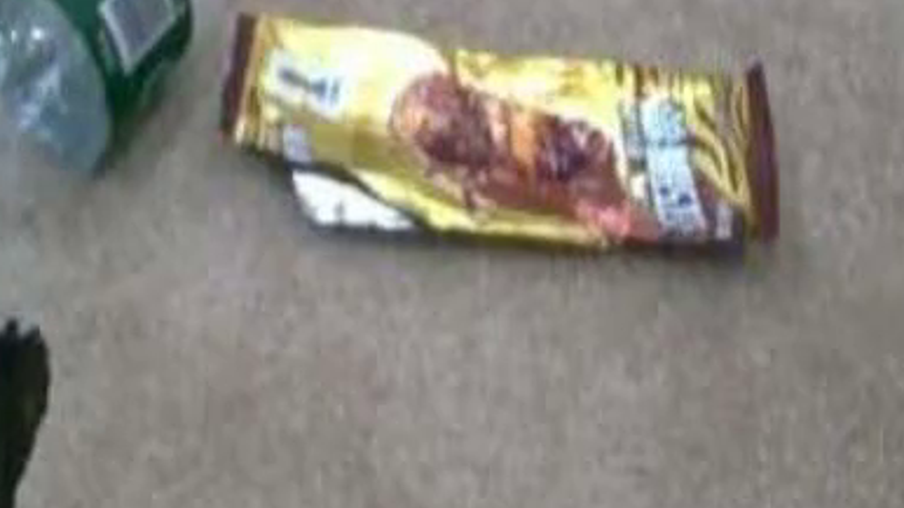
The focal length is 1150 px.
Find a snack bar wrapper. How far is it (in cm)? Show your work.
Position in the image: (406, 136)
Opposite edges: (223, 113), (773, 167)
Span in pixels = sqrt((773 - 223)**2 + (167 - 113)**2) = 553 px
True span ~ 20.6 cm
Distance = focal length * true span / span in pixels = 1150 * 20.6 / 553 = 42.8 cm
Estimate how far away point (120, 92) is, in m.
0.412
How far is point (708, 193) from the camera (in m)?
0.419
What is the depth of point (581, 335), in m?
0.401
